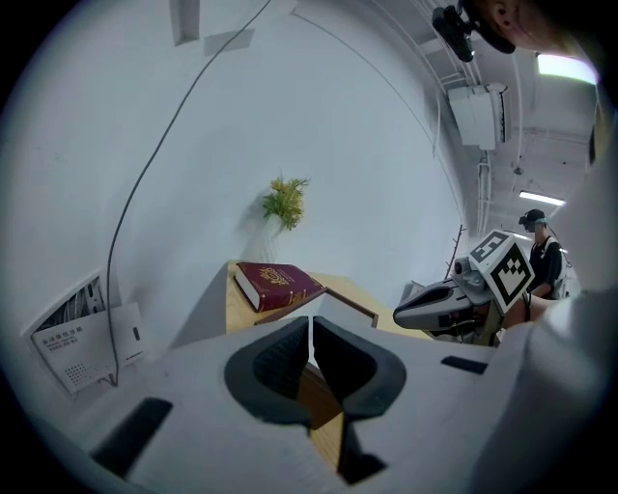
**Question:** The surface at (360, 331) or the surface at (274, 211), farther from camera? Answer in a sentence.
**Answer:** For the surface at (360, 331) versus the surface at (274, 211), the deeper object is the surface at (274, 211).

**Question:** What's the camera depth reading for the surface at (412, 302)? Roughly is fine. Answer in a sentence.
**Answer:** The surface at (412, 302) lies at roughly 18 centimeters from the camera.

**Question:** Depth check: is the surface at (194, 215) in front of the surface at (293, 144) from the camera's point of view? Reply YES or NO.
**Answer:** YES

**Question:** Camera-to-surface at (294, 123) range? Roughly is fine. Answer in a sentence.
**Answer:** Looking through the camera, the surface at (294, 123) is about 46 centimeters away.

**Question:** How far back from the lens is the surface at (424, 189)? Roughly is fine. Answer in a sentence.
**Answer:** The camera sees the surface at (424, 189) at a depth of 105 centimeters.

